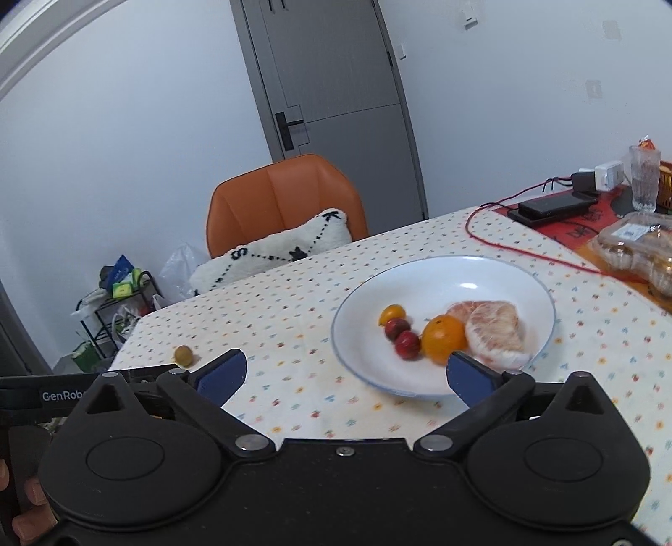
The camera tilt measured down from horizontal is 25 deg.
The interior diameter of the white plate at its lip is 7.6 inches.
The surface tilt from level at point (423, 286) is 40 deg.
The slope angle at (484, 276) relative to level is 47 deg.
